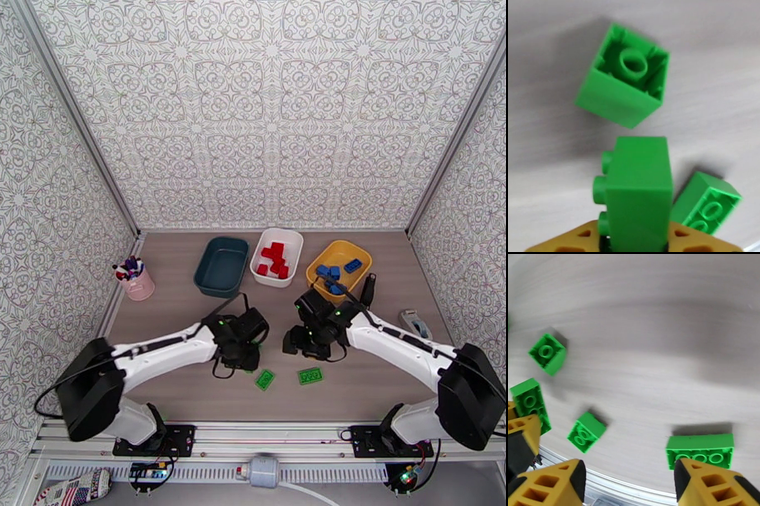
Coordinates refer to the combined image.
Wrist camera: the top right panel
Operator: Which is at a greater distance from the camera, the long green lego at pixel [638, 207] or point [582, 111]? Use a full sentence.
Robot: Between the long green lego at pixel [638, 207] and point [582, 111], the greater distance from the camera belongs to point [582, 111].
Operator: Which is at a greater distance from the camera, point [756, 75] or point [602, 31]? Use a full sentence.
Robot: Between point [756, 75] and point [602, 31], the greater distance from the camera belongs to point [756, 75].
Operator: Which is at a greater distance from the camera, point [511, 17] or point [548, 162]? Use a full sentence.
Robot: Between point [511, 17] and point [548, 162], the greater distance from the camera belongs to point [548, 162].
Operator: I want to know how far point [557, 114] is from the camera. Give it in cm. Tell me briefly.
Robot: The z-distance from the camera to point [557, 114] is 11.6 cm.
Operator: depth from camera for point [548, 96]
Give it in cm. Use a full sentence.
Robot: From where the picture was taken, point [548, 96] is about 11.2 cm away.
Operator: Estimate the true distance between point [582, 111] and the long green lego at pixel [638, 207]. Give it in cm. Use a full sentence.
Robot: A string stretched from point [582, 111] to the long green lego at pixel [638, 207] would measure 6.9 cm.
